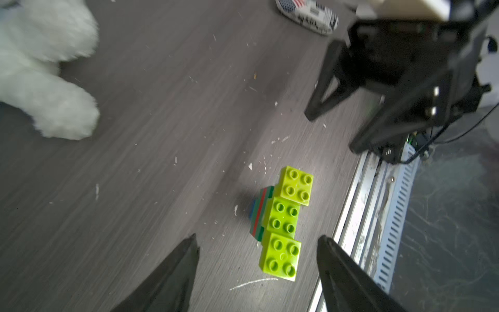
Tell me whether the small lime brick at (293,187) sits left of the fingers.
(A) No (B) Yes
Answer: (A) No
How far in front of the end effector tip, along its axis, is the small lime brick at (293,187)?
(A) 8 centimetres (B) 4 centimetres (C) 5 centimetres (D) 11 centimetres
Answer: (A) 8 centimetres
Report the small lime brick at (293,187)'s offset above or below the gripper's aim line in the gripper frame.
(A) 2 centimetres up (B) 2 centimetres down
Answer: (B) 2 centimetres down
